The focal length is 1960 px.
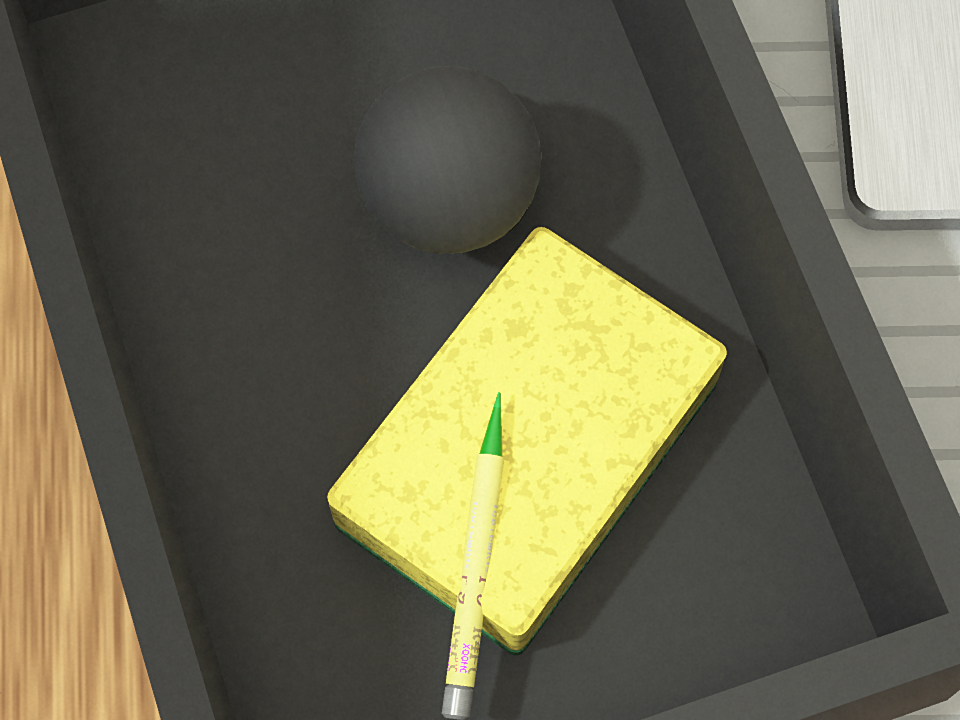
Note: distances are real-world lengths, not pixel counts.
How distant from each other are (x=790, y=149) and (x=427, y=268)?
4.79 inches

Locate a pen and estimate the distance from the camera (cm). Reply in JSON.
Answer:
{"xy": [475, 571], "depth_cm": 51.9}

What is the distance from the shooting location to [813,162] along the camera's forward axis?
0.598m

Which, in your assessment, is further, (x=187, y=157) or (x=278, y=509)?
(x=187, y=157)

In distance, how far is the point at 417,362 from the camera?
0.573 m

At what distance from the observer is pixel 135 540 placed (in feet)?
1.577

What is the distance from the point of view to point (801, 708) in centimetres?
46.6

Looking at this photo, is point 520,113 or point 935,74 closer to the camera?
point 520,113

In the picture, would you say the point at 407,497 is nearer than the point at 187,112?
Yes

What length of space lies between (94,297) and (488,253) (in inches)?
4.95

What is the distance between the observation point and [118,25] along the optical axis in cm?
61.2

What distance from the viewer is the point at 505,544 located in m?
0.524

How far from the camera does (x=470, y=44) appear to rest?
1.999ft

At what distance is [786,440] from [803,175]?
88 mm

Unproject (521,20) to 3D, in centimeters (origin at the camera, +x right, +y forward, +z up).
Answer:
(1.3, 61.2, 10.6)

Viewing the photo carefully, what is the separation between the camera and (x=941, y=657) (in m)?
0.470

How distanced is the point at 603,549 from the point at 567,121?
0.444ft

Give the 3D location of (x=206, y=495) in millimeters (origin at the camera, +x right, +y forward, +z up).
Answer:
(-78, 559, -39)
